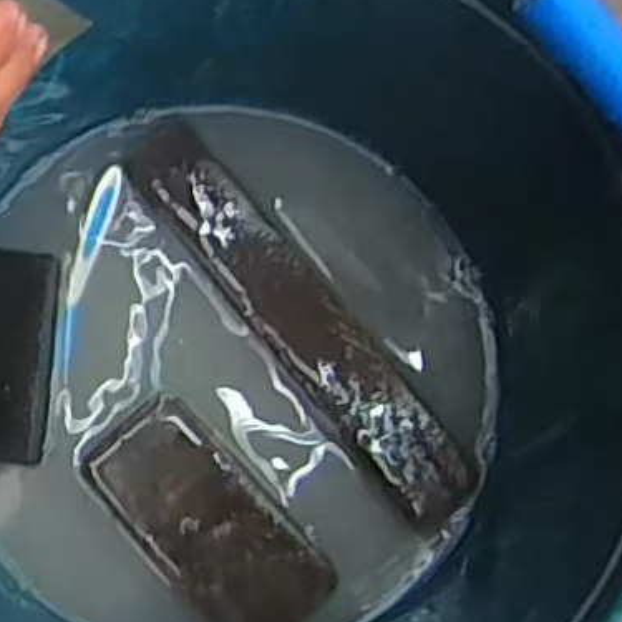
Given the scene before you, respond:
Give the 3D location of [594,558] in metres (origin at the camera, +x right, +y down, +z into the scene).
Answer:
(0.111, 0.097, 0.390)

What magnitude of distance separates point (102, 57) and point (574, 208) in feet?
0.677

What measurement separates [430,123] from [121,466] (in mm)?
216

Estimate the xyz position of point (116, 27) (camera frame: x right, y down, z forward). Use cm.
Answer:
(-8.0, -11.6, 40.8)

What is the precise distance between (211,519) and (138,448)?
49mm

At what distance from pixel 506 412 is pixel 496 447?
0.058 ft

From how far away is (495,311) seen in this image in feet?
1.569

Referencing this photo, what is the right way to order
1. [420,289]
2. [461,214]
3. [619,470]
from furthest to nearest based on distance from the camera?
[420,289] > [461,214] > [619,470]

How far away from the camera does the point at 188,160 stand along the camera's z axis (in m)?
0.487

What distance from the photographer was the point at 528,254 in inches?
17.24

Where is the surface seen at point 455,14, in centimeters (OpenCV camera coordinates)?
(5.4, -11.3, 39.1)

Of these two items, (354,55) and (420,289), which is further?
(420,289)

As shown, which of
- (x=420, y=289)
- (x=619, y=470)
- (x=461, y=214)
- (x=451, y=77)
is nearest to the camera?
(x=619, y=470)

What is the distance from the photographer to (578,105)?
0.375 meters

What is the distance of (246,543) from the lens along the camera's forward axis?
45.9 cm

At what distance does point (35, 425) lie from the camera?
0.446 meters

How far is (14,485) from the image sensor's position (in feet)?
1.481

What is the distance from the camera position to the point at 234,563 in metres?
0.457

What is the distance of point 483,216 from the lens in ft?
1.514

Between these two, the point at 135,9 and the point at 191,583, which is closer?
the point at 135,9

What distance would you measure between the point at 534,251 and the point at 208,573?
20.7 centimetres

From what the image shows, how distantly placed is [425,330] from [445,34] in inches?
6.81

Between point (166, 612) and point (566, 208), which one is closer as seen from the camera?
point (566, 208)
